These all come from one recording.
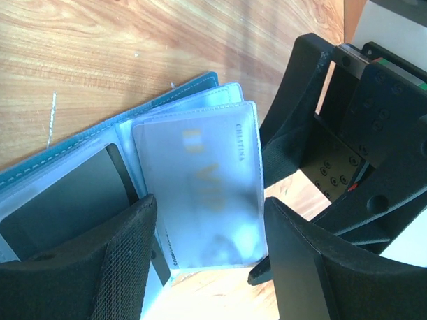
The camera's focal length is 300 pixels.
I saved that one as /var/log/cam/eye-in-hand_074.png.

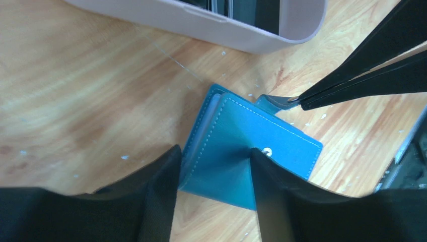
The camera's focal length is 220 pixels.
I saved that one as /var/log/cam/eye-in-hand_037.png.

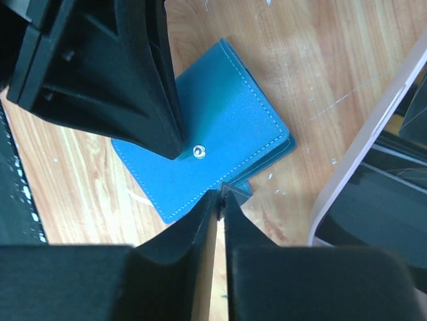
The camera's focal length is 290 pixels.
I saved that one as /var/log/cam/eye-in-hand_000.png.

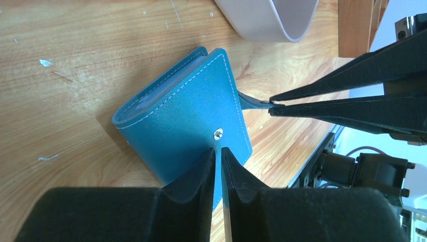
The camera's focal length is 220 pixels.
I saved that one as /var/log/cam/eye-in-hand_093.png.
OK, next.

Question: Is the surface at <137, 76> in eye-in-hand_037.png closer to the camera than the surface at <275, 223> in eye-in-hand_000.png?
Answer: yes

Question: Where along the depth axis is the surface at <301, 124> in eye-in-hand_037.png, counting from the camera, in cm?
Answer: roughly 21.2 cm

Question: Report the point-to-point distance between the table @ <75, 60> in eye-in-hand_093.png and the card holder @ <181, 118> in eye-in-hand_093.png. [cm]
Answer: roughly 5.5 cm

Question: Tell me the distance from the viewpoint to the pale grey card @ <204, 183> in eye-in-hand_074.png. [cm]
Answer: roughly 14.4 cm

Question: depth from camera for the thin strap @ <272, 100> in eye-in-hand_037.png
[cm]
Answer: roughly 15.8 cm

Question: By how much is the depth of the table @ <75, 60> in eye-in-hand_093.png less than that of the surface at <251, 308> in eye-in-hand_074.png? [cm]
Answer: 18.9 cm

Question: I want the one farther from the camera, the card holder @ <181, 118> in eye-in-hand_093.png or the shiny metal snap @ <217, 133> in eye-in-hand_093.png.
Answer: the shiny metal snap

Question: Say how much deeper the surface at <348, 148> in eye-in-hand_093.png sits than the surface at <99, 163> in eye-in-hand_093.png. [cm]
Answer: roughly 60.5 cm

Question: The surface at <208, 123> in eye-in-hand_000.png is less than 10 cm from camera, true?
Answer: no

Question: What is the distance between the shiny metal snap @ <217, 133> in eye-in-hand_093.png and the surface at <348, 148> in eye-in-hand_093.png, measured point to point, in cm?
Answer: roughly 72.4 cm

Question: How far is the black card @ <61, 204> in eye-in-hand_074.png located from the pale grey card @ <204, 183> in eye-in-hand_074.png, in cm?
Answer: roughly 6.2 cm

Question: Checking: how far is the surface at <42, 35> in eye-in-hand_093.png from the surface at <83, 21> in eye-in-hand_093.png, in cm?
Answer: roughly 1.7 cm

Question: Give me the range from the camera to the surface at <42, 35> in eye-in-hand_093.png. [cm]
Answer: roughly 8.4 cm

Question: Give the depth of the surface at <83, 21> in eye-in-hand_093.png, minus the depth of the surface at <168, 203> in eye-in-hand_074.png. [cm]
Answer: -5.6 cm

